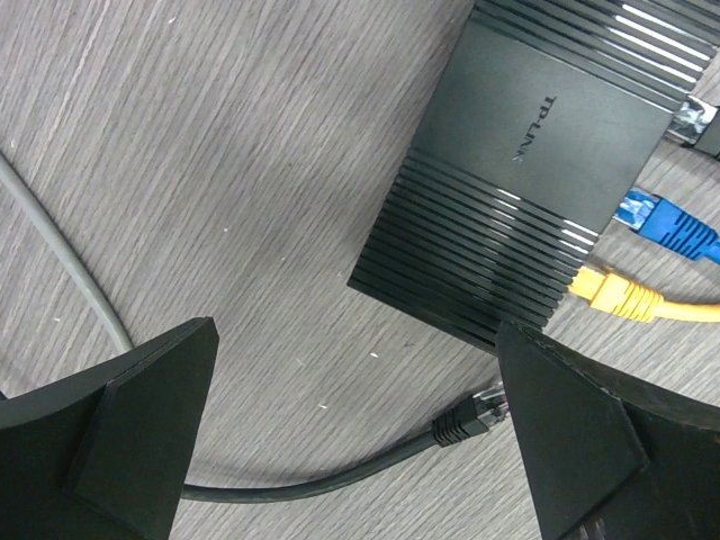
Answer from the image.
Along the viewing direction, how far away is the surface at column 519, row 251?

15.3 centimetres

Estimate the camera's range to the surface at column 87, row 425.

8.1 centimetres

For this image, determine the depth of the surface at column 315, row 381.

20.8 centimetres

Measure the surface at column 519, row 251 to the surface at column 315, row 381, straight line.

10.4 centimetres

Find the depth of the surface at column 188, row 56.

17.8 centimetres

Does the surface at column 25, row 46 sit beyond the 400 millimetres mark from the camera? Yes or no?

no

